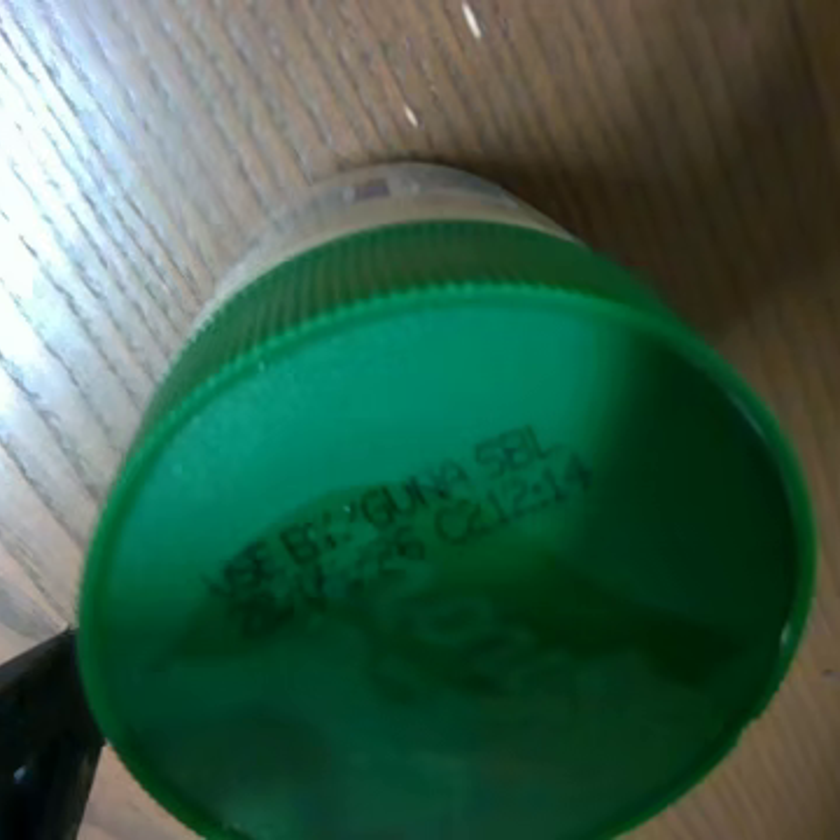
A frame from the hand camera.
How should I move — left/right, up/down — so the gripper aims at the small green-topped container seen at <446, 591>?
1: 0.1 in left; 0.9 in down 2: 0.1 in left; 0.9 in up
Answer: 2
